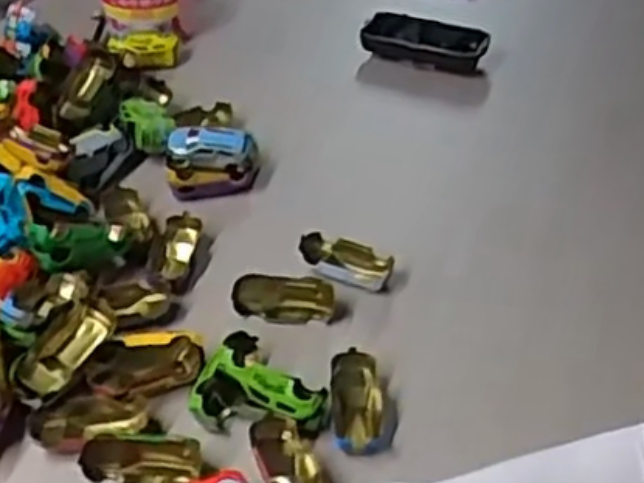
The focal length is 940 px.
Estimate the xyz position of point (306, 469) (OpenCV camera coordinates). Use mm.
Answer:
(-8, 121, 501)

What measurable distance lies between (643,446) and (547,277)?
243 mm

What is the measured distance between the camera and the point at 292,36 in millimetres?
855

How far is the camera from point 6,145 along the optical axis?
0.660 m

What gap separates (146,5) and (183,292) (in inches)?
12.61

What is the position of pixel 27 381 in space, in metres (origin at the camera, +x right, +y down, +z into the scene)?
(-0.169, 0.080, 0.536)

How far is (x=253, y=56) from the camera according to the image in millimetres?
825

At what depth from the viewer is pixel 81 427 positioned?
21.02 inches

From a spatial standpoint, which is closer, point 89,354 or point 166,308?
point 89,354

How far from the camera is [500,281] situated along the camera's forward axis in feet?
2.138

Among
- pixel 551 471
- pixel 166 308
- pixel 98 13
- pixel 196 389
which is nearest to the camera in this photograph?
pixel 551 471

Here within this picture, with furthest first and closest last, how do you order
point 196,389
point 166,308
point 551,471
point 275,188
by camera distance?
point 275,188, point 166,308, point 196,389, point 551,471

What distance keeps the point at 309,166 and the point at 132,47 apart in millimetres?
223

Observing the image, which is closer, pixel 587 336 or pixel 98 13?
pixel 587 336

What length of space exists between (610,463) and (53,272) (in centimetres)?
35.3

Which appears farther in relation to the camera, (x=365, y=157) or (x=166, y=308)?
(x=365, y=157)

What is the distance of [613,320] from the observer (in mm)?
625

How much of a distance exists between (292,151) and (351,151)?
0.046 metres

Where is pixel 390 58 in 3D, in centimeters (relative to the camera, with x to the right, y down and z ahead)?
(5.7, -15.4, 79.4)

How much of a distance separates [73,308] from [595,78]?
0.456 m

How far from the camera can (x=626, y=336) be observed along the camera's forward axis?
0.615m

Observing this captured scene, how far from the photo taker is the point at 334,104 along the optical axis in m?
0.771

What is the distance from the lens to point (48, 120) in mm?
702
